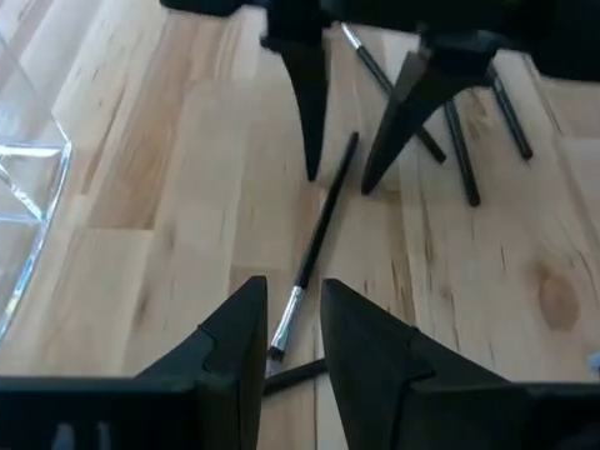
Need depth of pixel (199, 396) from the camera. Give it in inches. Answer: Approximately 1.3 in
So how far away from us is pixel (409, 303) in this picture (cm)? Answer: Approximately 19.3 cm
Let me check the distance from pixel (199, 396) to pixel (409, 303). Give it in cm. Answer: Approximately 17.1 cm
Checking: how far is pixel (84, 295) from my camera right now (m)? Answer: Approximately 0.190 m
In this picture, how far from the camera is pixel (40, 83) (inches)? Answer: Approximately 10.7 in
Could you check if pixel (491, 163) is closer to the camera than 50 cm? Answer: Yes
